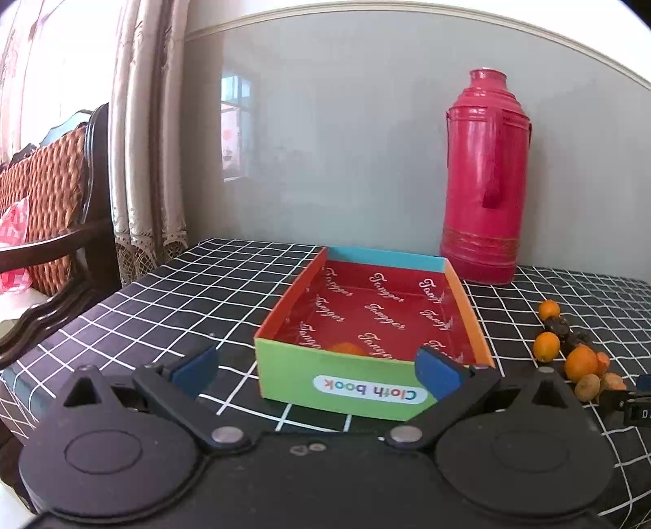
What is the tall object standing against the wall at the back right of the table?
A pinkish-red thermos flask
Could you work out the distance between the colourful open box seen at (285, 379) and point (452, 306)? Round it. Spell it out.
Twenty-one centimetres.
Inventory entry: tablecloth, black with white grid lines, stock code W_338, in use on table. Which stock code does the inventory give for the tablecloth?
The tablecloth's stock code is W_338.
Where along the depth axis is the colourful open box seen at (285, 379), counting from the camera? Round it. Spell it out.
Twenty-one centimetres.
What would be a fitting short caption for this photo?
A robot gripper reaches towards a colourful box on a checked tablecloth, with a flask and small fruit nearby.
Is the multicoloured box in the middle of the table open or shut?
Open
